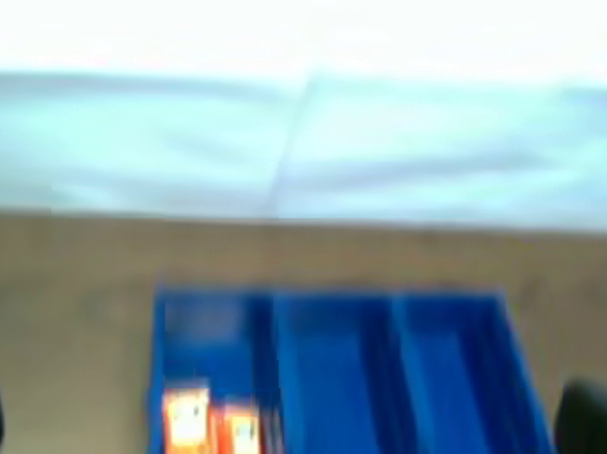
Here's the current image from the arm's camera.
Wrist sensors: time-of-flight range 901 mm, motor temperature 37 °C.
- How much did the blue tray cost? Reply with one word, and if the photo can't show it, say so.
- Unknown
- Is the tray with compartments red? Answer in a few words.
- No, it is blue.
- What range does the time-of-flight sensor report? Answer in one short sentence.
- The time-of-flight sensor reports 901 mm.
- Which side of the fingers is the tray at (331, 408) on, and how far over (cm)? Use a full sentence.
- The sideways correction needed to align the end effector with the tray at (331, 408) is 3.6 cm to the right.
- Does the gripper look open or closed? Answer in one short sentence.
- The gripper looks open, with its dark fingers far apart at the two sides.
